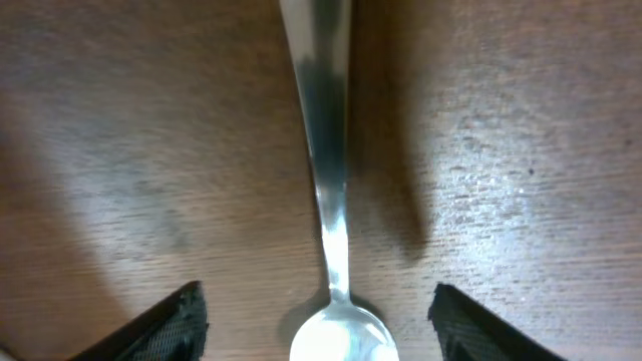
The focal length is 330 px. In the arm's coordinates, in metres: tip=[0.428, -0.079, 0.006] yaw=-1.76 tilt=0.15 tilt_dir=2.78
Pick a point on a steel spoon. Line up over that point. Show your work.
Steel spoon: at (344, 335)
Where the gripper would land: (318, 263)
Offset right in the picture: about 0.009 m
Offset up in the picture: about -0.027 m
Picture right, in the arm's axes = (cos(yaw), sin(yaw)) = (cos(-1.76), sin(-1.76)) = (-0.188, -0.982)
Picture up, in the arm's axes = (-sin(yaw), cos(yaw)) = (0.982, -0.188)
Move = offset right * picture right + offset up * picture up = 0.009 * (-0.188, -0.982) + (-0.027) * (0.982, -0.188) = (-0.028, -0.004) m
New position = tip + move = (0.428, -0.079) + (-0.028, -0.004) = (0.400, -0.083) m
Length of the move = sqrt((-0.028)^2 + (-0.004)^2) = 0.028 m
Already lined up (within 0.02 m)? 0.028 >= 0.02, so no
